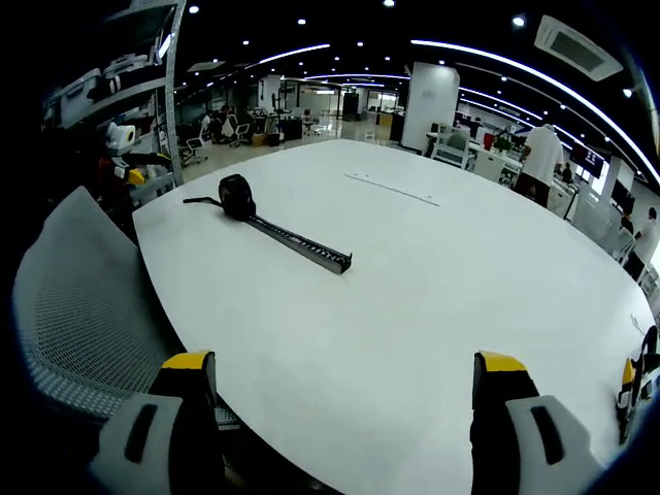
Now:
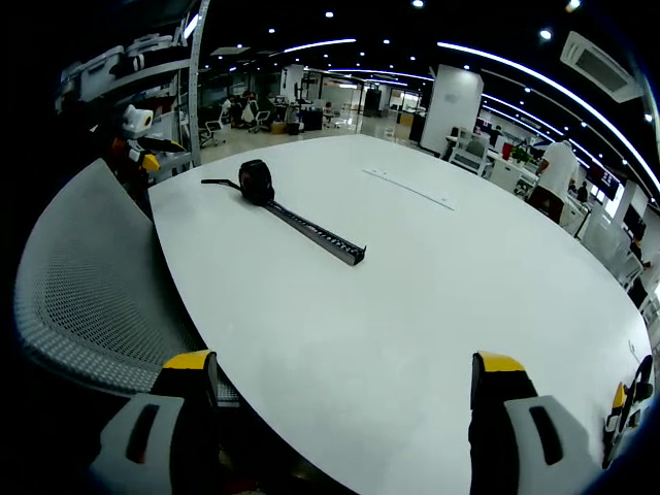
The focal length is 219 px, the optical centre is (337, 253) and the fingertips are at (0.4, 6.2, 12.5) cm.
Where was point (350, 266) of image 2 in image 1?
[337, 274]
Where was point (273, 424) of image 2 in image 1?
[274, 442]
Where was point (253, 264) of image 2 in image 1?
[239, 282]
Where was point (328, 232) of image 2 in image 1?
[312, 242]
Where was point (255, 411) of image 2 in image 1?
[253, 432]
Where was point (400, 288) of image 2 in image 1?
[391, 292]
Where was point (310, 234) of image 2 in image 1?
[295, 246]
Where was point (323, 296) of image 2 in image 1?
[312, 308]
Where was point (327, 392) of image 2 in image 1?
[325, 404]
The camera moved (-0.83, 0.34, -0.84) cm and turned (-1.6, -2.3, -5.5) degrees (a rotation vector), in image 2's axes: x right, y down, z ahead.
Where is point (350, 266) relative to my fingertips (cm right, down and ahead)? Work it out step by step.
In image 1: (337, 274)
Lens distortion: small
Without the rotation = (337, 274) rotated by (1.6, 2.3, 5.5) degrees = (344, 268)
Parallax in x = 344 - 350 = -6 px, too small to triangulate
Depth by eye ≈ 32.7 cm
Right of the camera = (x - centre x) × depth / focal length = (350 - 337) × 32.7 / 219 = 1.9 cm
Down from the camera = (y - centre y) × depth / focal length = (266 - 253) × 32.7 / 219 = 1.9 cm
From the fingertips = (right, down, depth) - fingertips = (1.9, 1.9, 32.7) - (0.4, 6.2, 12.5) = (1.5, -4.3, 20.2) cm
Between the fingers? no
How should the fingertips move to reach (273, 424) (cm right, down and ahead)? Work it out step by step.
In image 1: (274, 442)
Lens distortion: too large to triangulate
Depth by eye ≈ 15.2 cm
Right of the camera ≈ -5.9 cm
Down from the camera ≈ 16.0 cm
From the fingertips = (right, down, depth) - fingertips = (-5.9, 16.0, 15.2) - (0.4, 6.2, 12.5) = (-6.3, 9.8, 2.7) cm
Between the fingers? no
